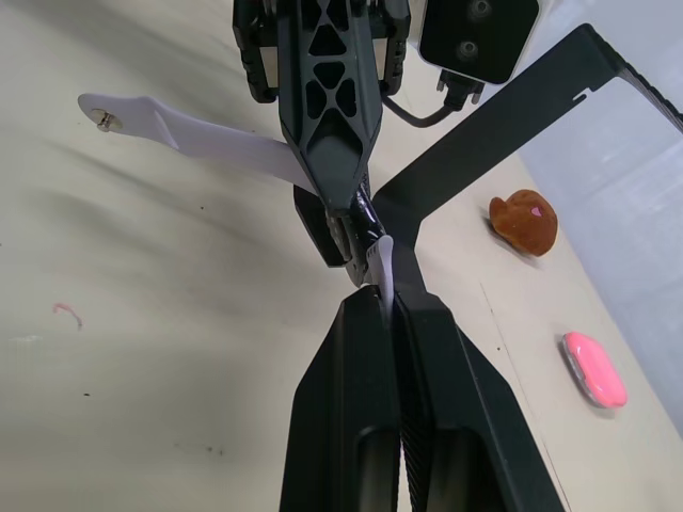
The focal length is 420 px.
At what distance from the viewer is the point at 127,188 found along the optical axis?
0.19 meters

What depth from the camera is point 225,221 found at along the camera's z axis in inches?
8.68

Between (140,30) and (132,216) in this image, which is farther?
(140,30)

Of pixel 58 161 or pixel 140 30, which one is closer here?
pixel 58 161

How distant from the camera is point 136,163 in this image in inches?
7.96

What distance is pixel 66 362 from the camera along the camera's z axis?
138 mm

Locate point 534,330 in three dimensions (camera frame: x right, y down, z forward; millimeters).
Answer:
(194, 75, 419)

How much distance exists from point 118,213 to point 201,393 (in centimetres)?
8.5

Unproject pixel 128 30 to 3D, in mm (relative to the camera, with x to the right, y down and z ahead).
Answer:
(-130, -138, 254)

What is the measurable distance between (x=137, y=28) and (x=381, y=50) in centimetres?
19.4

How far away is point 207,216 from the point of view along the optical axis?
0.21m

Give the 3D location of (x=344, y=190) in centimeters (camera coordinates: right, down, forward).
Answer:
(0.1, -1.7, 11.2)

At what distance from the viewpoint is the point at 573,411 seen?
37.5cm

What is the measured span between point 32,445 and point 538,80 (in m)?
0.27

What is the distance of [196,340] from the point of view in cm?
17.3

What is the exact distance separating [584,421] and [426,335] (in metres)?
0.39

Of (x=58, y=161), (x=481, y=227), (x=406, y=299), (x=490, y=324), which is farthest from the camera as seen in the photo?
(x=481, y=227)

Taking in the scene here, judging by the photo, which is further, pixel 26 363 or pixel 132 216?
pixel 132 216

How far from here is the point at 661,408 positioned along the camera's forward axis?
53.9 centimetres

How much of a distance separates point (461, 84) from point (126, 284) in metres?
0.17

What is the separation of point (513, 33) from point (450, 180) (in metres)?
0.14

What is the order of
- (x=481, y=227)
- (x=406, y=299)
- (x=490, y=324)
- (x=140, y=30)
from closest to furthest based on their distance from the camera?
(x=406, y=299)
(x=140, y=30)
(x=490, y=324)
(x=481, y=227)

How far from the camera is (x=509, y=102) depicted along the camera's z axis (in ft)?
0.79
